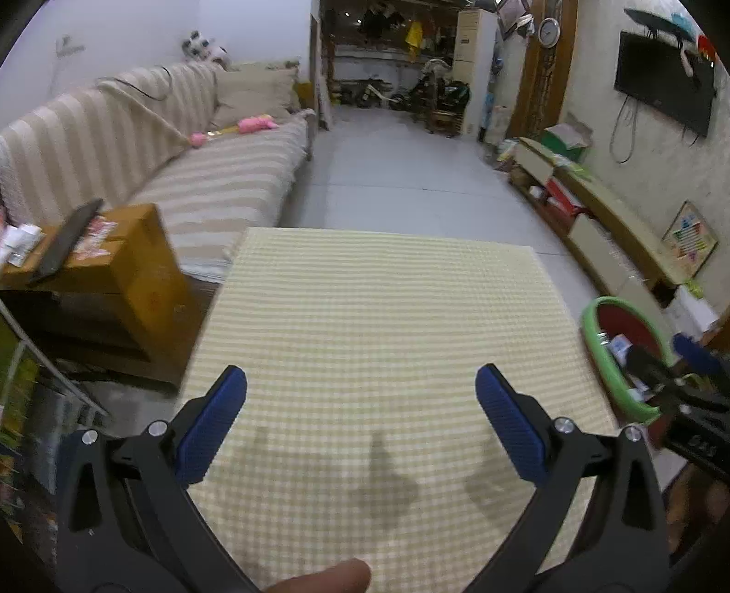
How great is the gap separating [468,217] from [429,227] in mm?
286

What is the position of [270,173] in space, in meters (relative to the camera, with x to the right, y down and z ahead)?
(-0.291, -0.377, 0.780)

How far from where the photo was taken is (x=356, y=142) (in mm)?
2223

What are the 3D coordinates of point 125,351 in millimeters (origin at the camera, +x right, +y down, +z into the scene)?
(-543, 132, 466)

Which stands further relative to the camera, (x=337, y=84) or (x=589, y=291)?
(x=337, y=84)

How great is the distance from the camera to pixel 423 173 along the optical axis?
5.924ft

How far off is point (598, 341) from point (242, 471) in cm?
46.7

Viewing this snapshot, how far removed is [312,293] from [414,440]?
227mm

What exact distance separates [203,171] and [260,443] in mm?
920

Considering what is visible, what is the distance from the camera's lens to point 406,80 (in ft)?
11.51

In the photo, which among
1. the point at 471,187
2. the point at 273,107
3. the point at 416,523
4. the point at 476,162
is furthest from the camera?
the point at 476,162

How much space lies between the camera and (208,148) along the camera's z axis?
1.00 meters

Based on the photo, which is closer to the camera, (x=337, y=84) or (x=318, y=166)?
(x=318, y=166)

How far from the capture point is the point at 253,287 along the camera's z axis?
1.237 feet

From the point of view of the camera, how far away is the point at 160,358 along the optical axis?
0.29 metres

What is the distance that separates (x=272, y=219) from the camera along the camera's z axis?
0.69 metres

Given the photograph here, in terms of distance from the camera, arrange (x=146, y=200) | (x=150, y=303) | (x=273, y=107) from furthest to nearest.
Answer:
(x=273, y=107) > (x=146, y=200) > (x=150, y=303)

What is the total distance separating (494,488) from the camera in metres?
0.21

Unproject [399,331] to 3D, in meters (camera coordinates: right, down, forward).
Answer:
(0.043, 0.043, 0.347)

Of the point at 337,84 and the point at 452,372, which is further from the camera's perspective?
the point at 337,84

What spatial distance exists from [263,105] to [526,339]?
1.57m

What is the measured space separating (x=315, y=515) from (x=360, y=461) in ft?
0.23

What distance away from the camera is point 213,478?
20.1 cm
